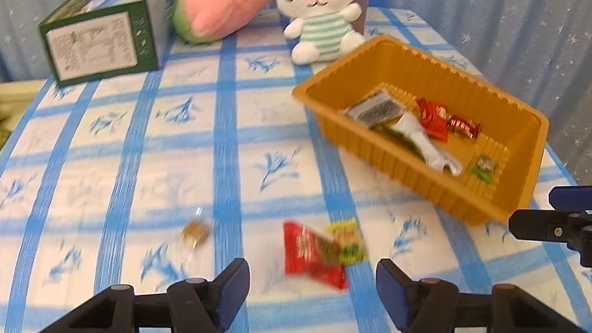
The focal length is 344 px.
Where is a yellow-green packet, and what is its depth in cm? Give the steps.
Location: (346, 242)
Endpoints: (340, 220), (354, 263)
Span in the image = √((354 - 340)² + (263 - 220)²) = 45 px
Actual span ≈ 4.3 cm
Depth = focal length × actual span / span in the image = 344 × 4.3 / 45 = 32.9 cm
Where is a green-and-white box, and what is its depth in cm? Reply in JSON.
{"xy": [105, 28], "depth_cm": 41.8}
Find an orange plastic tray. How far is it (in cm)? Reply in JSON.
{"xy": [523, 186], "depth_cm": 30.0}
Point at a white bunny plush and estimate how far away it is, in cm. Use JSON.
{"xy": [322, 6], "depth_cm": 46.1}
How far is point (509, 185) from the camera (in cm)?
34.5
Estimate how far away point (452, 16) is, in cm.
73.1
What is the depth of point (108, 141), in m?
0.387
